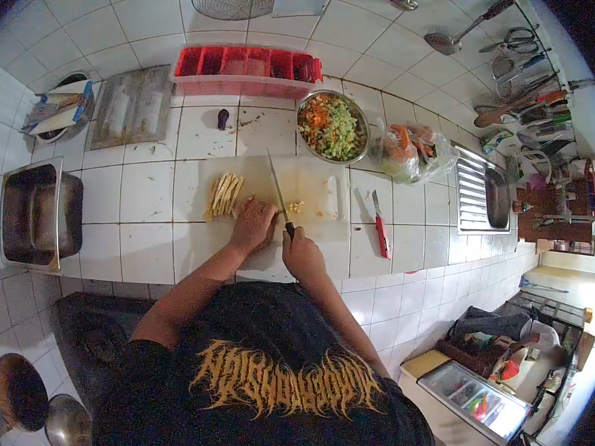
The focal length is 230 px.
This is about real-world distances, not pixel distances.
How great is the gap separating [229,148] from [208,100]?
0.520 feet

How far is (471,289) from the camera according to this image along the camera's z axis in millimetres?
2190

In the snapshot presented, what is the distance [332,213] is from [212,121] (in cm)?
39.9

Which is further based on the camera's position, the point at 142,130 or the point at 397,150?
the point at 397,150

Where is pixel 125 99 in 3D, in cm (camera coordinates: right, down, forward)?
(-46.2, -35.3, 42.7)

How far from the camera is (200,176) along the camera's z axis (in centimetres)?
51.4

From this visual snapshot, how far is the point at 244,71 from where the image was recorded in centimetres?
47.3

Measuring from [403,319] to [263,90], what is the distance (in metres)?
2.058

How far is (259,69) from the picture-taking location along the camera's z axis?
48.1 cm

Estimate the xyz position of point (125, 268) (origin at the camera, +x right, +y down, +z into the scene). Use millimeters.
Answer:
(-436, 111, 450)

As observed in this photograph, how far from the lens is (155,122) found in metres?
0.463

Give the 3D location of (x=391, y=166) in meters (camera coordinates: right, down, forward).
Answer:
(0.268, -0.162, 0.595)

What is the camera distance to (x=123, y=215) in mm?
456

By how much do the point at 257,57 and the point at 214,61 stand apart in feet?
0.356

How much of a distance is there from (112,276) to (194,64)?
0.584 m

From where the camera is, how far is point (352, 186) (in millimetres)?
625

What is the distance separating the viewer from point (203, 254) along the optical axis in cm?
50.3

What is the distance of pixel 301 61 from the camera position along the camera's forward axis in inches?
19.55

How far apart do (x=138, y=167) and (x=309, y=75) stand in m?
0.502
